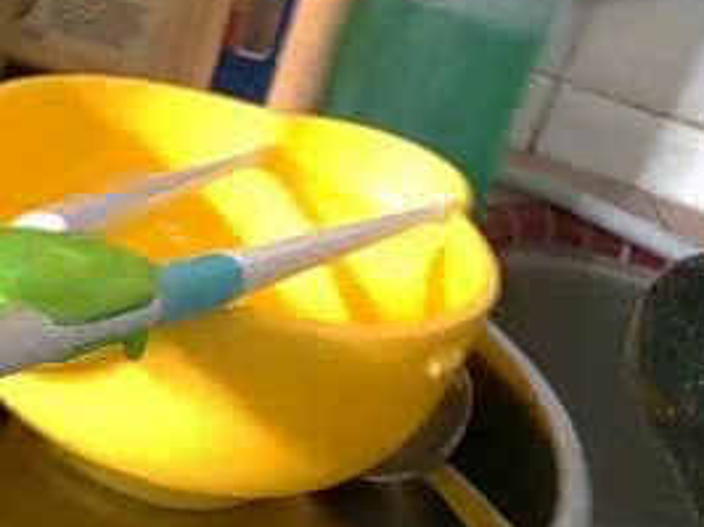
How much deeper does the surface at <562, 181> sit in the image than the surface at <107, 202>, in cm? 32.3 cm.
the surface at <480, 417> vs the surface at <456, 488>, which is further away The surface at <480, 417>.
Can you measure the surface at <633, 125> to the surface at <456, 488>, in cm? 35.0 cm.
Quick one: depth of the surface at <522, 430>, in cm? 23.0 cm.
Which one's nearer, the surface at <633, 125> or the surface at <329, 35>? The surface at <329, 35>.
